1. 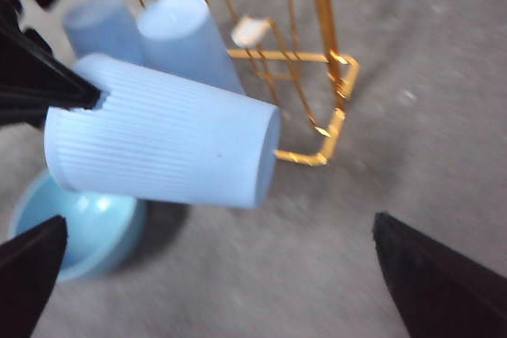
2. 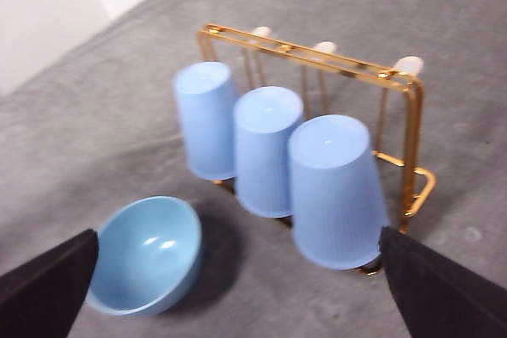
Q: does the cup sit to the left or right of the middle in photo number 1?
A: Left
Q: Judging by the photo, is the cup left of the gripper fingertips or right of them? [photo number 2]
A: Right
